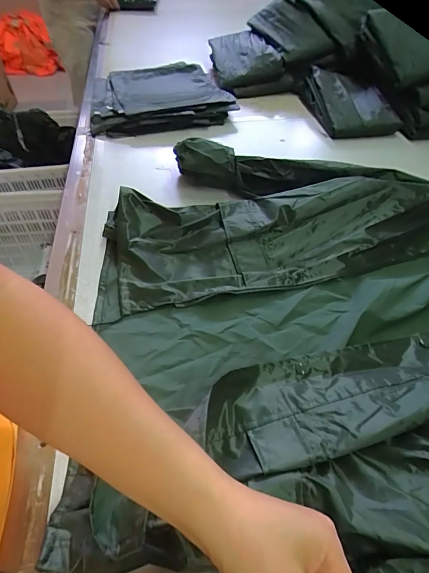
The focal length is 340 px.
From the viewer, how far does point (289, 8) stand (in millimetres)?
1130

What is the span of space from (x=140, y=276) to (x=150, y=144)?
1.431 feet

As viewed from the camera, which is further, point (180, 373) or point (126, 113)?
point (126, 113)

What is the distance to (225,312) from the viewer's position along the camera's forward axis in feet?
1.641

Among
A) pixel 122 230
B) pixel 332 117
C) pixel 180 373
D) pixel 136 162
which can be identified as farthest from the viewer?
pixel 332 117

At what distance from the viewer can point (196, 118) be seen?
867 mm

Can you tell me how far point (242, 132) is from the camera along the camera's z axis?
894 mm

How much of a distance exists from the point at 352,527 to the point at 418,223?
488 mm

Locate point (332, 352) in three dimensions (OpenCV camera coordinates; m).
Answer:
(0.153, 0.085, 0.447)

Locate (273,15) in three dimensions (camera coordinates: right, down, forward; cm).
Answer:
(19.5, -89.2, 113.6)

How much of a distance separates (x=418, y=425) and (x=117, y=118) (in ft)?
2.791

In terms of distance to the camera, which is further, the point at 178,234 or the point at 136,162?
the point at 136,162

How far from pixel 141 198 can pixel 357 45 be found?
0.864 m

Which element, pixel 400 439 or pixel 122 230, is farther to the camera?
pixel 122 230

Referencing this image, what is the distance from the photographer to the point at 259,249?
1.901 ft

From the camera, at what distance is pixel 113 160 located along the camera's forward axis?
79.4cm

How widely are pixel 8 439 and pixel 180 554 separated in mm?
200

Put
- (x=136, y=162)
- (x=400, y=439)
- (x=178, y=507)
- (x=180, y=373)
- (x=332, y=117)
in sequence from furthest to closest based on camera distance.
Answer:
(x=332, y=117)
(x=136, y=162)
(x=180, y=373)
(x=400, y=439)
(x=178, y=507)

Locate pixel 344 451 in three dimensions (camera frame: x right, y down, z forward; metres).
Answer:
(0.133, 0.169, 0.353)

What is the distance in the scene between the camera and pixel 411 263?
1.877ft

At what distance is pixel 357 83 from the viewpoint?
41.50 inches

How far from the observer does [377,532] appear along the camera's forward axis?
0.300 meters

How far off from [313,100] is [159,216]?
664 millimetres
